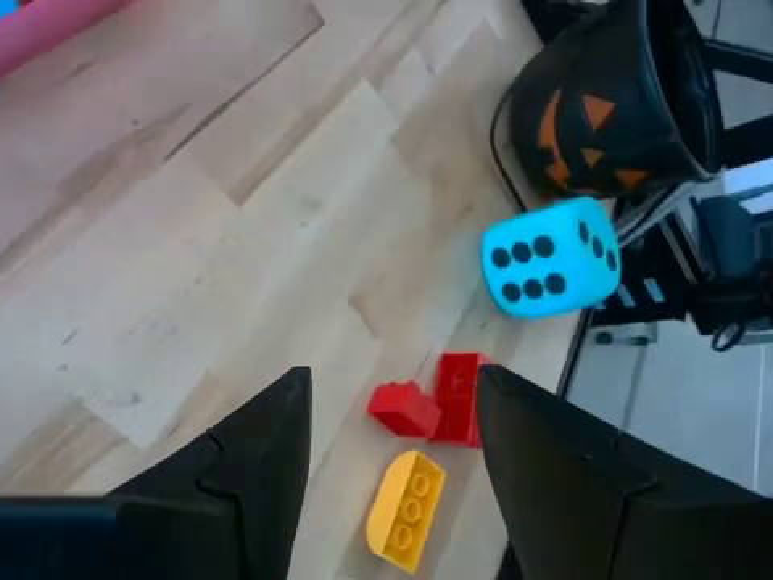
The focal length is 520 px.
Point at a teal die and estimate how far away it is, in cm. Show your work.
Pixel: (549, 250)
Edge pixels: (486, 282), (617, 241)
Size in the image = √((617 − 486)² + (282 − 241)²) = 137 px
Physical size ≈ 10.7 cm
Distance from the camera = focal length × physical size ÷ size in the image = 520 × 10.7 ÷ 137 = 40.6 cm
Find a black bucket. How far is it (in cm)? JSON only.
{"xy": [614, 107], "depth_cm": 39.9}
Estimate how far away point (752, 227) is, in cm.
229.2
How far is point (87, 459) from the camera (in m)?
0.225
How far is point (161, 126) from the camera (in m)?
0.270
